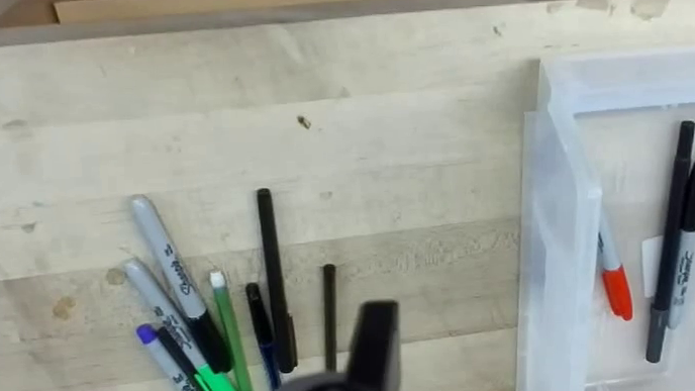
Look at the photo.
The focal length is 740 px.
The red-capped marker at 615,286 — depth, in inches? 19.2 in
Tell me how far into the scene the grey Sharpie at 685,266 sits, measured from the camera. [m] 0.480 m
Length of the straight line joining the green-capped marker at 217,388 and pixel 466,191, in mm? 214 mm
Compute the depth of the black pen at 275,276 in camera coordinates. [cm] 47.5 cm
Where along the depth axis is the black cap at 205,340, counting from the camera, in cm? 49.0 cm
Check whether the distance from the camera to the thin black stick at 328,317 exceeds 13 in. yes
